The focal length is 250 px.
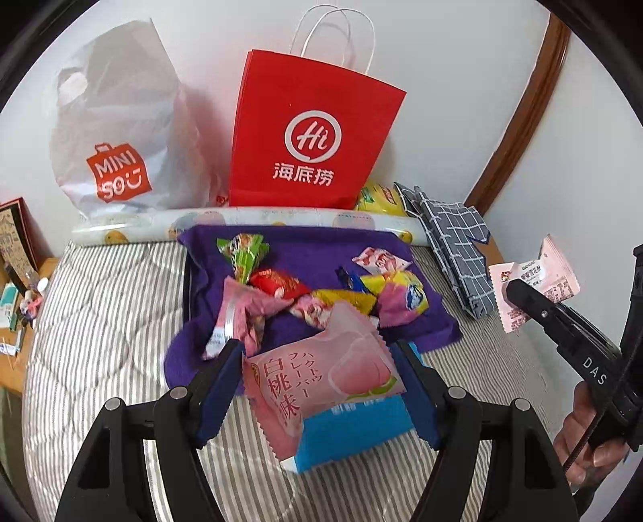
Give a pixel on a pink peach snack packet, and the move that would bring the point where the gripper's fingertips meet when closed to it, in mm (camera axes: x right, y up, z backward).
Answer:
(321, 373), offset (2, -2, 38)

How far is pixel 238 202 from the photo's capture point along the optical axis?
375 mm

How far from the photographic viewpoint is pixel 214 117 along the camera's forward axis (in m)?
0.331

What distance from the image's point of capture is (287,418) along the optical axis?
87 millimetres

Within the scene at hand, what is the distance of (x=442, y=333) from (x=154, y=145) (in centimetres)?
44.2

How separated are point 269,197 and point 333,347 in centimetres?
33.6

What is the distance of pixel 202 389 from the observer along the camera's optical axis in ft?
0.236

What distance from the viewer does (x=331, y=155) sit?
348 millimetres

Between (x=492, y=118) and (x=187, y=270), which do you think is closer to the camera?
(x=187, y=270)

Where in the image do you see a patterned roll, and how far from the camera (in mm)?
(249, 221), 330 mm

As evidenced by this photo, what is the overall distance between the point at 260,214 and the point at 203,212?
8.3 centimetres

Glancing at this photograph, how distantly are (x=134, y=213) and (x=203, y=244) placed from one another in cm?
12.2

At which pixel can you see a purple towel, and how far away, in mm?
[305, 245], 371 mm

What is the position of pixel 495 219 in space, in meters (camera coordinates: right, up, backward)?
(0.543, 0.182, -0.597)

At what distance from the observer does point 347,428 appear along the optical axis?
165mm

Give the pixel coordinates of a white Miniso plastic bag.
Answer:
[120, 133]

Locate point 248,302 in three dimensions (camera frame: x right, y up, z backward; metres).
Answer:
(-0.063, -0.022, -0.220)

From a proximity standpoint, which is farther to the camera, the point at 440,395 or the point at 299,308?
the point at 299,308

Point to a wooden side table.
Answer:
(46, 269)

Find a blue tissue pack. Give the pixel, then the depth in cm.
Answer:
(354,433), 16.4 cm

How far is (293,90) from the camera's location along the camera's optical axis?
25.7 cm

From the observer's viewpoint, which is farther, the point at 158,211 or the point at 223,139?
the point at 223,139

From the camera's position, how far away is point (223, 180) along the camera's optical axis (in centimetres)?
41.7
